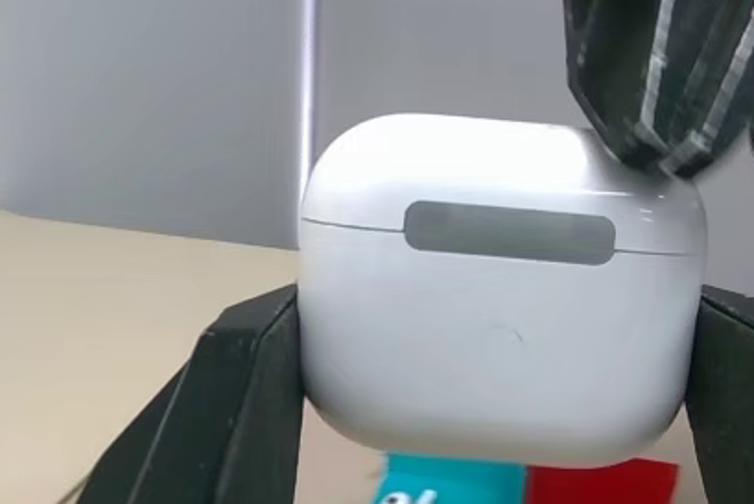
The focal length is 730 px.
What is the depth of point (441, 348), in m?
0.089
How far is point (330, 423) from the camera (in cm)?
9.5
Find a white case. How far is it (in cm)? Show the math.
Position in the image: (502, 279)
Opposite edges: (301, 273), (696, 306)
Span in the image = sqrt((696 - 301)**2 + (306 - 273)**2) = 396 px
Physical span ~ 4.9 cm
Distance from the camera = focal length * physical span / span in the image = 730 * 4.9 / 396 = 9.0 cm
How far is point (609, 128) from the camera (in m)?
0.082
